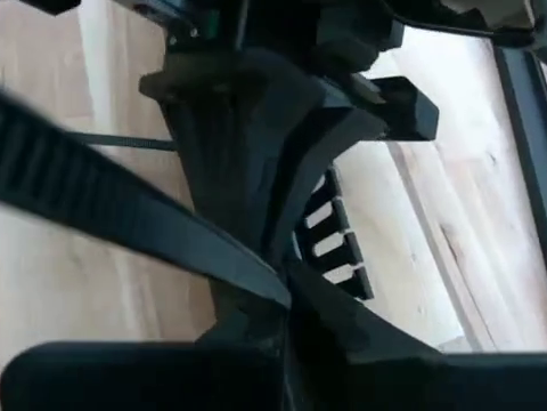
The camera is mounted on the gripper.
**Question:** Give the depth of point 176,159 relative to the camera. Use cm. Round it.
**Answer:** The estimated depth of point 176,159 from the camera is 18 cm.

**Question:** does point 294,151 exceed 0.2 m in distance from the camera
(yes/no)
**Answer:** no

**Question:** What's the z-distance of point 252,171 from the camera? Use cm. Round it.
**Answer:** Point 252,171 sits 11 cm from the camera.

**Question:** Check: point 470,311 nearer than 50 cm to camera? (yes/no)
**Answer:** yes

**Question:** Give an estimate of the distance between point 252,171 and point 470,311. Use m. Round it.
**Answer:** Point 252,171 and point 470,311 sit about 0.18 m from each other.

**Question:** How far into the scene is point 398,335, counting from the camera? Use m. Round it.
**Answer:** The distance between the lens and point 398,335 is 0.06 m.

